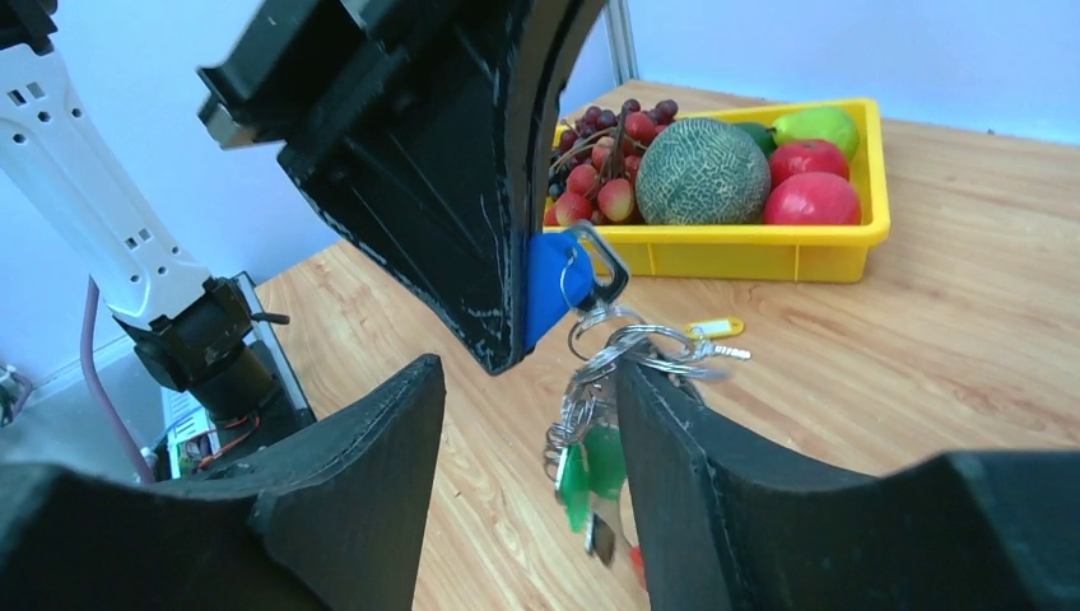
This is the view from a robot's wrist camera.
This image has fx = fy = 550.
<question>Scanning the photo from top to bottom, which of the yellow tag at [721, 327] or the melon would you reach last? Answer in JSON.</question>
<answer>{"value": "the yellow tag"}</answer>
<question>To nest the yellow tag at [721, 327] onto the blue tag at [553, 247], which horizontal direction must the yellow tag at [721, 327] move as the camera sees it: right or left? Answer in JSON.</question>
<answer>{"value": "left"}</answer>
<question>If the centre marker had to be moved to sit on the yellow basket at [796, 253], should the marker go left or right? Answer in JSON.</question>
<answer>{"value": "right"}</answer>
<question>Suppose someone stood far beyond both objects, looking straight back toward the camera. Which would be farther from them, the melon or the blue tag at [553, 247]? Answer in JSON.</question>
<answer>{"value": "the blue tag"}</answer>
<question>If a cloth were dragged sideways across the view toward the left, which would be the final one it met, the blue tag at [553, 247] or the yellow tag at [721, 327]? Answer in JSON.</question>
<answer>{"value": "the blue tag"}</answer>
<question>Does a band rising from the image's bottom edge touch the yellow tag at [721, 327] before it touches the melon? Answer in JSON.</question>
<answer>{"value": "yes"}</answer>
